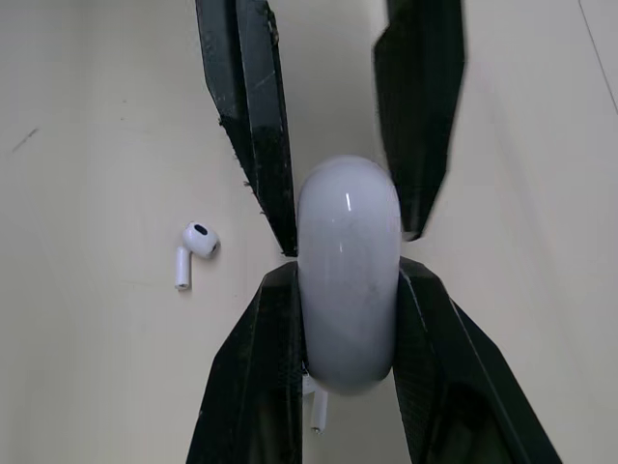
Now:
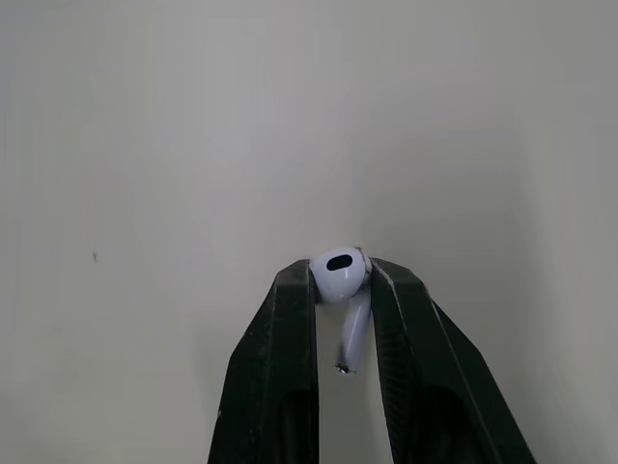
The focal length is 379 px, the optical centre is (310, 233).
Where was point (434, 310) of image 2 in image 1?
on the gripper
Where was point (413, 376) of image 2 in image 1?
on the gripper
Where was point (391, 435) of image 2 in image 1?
on the gripper
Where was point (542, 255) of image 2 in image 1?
out of view
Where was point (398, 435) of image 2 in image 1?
on the gripper
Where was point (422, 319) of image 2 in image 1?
on the gripper
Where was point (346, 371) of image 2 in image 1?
moved
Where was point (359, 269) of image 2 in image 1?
moved
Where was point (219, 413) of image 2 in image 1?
on the gripper
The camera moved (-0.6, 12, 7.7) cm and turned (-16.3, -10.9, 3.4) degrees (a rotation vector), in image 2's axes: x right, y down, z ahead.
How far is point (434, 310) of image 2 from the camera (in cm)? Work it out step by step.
Match in image 1: it moves with the camera, so can't triangulate
Depth by eye ≈ 7.1 cm
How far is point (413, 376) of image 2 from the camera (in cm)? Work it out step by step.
Match in image 1: it moves with the camera, so can't triangulate
Depth by eye ≈ 6.2 cm
